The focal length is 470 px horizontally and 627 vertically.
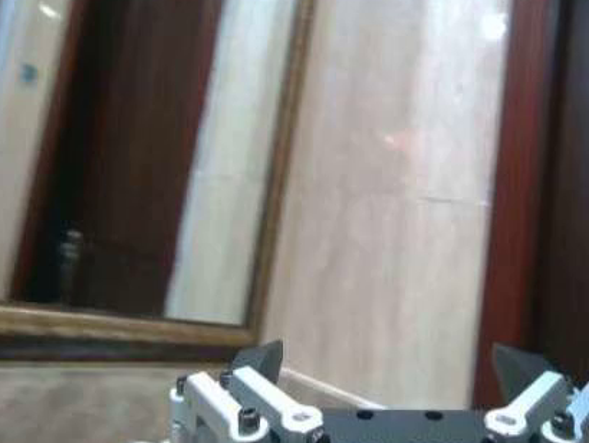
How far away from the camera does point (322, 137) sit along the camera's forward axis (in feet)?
2.960

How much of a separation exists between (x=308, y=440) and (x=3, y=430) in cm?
55.6

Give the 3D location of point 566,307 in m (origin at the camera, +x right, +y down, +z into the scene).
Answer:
(0.438, 0.104, 0.696)

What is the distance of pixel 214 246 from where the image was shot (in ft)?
3.014

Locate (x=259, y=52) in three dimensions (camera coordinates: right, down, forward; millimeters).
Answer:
(-69, -266, 991)

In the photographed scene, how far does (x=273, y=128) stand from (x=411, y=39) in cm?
28.7

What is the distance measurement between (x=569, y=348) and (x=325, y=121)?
52.5 centimetres

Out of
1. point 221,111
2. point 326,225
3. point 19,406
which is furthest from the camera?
point 221,111

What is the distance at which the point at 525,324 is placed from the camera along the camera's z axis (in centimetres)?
67.9

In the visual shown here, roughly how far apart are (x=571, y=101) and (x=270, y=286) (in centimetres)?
59.4

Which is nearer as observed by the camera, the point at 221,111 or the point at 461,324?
the point at 461,324

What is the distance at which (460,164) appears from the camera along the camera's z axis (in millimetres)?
729

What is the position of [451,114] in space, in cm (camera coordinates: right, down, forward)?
(26.6, -13.6, 75.2)

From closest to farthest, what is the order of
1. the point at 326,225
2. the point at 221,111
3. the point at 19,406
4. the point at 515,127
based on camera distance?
the point at 19,406 < the point at 515,127 < the point at 326,225 < the point at 221,111

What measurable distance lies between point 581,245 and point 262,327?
0.560m

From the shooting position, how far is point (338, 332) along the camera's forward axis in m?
0.811

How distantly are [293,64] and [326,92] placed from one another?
0.080 m

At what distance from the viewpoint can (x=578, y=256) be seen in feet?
2.282

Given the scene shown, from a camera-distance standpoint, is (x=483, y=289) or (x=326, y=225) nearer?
(x=483, y=289)

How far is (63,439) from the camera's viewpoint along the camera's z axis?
61.2 cm

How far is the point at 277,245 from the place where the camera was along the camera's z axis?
2.983 feet

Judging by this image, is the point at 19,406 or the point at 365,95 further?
the point at 365,95

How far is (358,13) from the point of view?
0.903m
